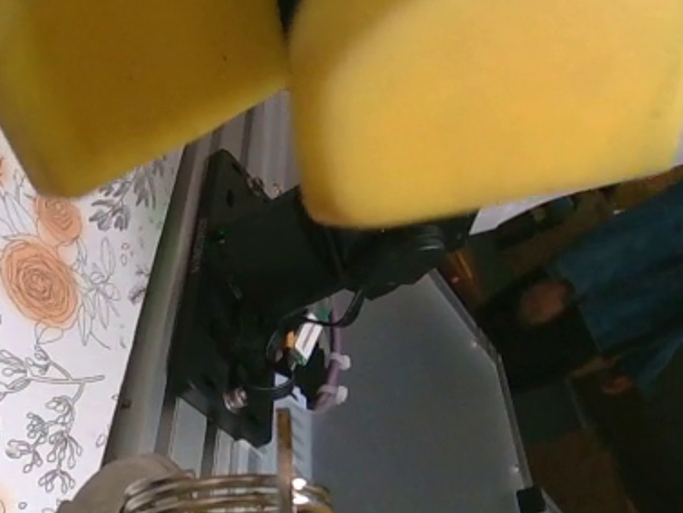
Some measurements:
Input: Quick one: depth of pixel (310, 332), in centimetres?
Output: Pixel (310, 332) sits about 46.8 centimetres away.
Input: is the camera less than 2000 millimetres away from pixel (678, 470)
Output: no
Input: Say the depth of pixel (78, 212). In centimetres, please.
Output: 31.8 centimetres, roughly.
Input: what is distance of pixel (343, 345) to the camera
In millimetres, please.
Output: About 524 millimetres from the camera.
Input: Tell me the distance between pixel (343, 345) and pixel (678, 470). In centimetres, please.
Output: Around 310.7 centimetres, point to point.
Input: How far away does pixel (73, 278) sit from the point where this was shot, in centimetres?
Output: I'd estimate 29.4 centimetres.
